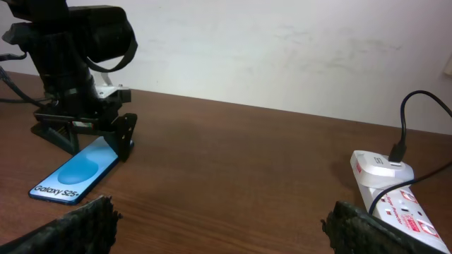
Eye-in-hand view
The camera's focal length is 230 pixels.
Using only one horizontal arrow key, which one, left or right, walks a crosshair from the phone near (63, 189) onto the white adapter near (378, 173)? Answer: right
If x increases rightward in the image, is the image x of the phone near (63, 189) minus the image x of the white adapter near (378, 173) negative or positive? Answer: negative
